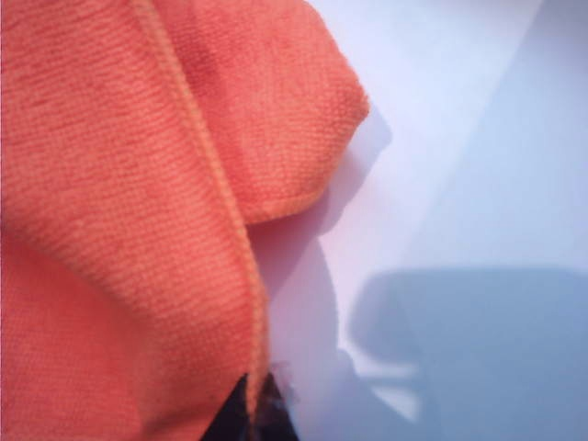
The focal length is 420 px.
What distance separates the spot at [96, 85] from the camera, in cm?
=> 10.2cm
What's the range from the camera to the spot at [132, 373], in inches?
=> 4.9in
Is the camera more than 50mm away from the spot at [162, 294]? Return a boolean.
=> true
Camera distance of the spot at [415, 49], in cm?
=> 15.3cm
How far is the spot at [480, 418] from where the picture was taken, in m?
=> 0.121m
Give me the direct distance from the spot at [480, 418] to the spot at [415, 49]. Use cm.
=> 12.4cm
